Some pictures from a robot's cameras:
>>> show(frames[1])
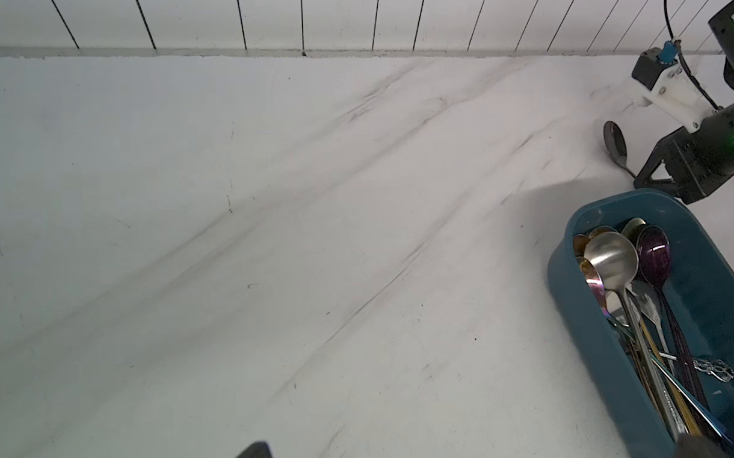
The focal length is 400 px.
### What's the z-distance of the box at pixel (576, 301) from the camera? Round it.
Close to 12 inches.

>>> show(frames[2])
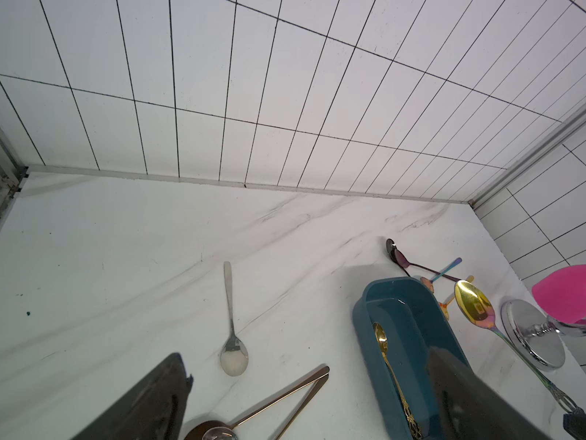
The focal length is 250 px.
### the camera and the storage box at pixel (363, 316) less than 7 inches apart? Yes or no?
No

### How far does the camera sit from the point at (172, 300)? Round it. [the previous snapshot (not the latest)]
Depth: 13 inches.

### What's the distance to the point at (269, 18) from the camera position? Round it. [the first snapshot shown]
That's 17 inches.

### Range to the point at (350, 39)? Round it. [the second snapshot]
That's 15 inches.

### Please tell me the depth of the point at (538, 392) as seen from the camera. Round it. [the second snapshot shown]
Roughly 19 inches from the viewpoint.

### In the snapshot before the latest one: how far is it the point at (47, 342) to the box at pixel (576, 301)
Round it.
That's roughly 14 inches.

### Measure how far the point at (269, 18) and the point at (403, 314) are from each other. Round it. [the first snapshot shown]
Around 12 inches, point to point.

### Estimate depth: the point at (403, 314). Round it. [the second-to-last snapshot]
I'd say 13 inches.

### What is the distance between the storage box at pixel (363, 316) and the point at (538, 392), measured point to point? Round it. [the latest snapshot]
About 18 inches apart.

